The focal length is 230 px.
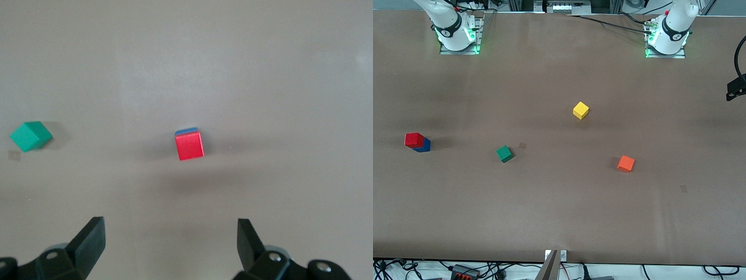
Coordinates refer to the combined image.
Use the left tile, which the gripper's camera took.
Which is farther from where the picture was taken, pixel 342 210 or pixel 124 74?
pixel 342 210

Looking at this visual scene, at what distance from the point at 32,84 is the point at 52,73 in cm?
5.5

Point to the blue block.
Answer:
(187, 130)

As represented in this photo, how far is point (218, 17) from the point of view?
49.9 cm

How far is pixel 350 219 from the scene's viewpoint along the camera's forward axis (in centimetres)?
56.2

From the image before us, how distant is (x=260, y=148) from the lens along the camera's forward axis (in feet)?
1.770

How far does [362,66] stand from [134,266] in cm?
73.8

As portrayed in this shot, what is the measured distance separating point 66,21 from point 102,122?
24.0 cm

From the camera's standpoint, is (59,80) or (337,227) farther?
(337,227)

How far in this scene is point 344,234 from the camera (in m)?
0.568

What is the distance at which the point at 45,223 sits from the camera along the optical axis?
1.880 feet

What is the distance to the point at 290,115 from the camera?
528 millimetres

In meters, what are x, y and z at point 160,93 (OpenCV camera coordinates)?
(-0.065, -0.111, 0.524)

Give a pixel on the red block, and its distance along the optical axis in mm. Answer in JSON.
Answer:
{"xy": [189, 145], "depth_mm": 447}

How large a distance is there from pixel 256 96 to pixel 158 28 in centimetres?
27.1

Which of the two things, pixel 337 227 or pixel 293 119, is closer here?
pixel 293 119

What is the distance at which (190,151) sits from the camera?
1.473 feet

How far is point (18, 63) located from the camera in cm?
51.8

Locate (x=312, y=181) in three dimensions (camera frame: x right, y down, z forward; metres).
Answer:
(0.306, 0.099, 0.549)

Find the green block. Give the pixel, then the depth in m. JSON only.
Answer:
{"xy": [31, 136], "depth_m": 0.494}
